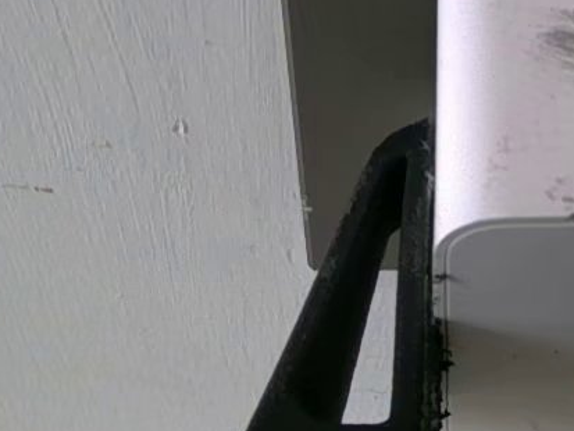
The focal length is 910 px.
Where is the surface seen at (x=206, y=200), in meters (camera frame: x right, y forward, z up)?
(-0.013, 0.163, 0.003)

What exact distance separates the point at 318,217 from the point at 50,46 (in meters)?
0.049

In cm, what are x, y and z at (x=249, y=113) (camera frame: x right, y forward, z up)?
(-0.6, 15.1, 1.7)

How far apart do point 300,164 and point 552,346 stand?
0.201 feet

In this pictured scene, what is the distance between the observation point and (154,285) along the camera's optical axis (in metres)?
0.178

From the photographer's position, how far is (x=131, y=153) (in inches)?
6.28

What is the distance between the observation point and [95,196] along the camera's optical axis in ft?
0.546

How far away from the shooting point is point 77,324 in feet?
0.617

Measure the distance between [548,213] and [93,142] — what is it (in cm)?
9.5

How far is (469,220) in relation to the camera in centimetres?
8.6

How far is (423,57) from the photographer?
0.131 m

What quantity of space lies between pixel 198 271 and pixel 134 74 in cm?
4.2

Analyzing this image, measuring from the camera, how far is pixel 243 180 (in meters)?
0.160

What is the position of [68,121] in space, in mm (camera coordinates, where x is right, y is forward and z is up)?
(-34, 157, 15)

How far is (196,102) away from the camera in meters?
0.151

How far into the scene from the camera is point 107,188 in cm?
16.5
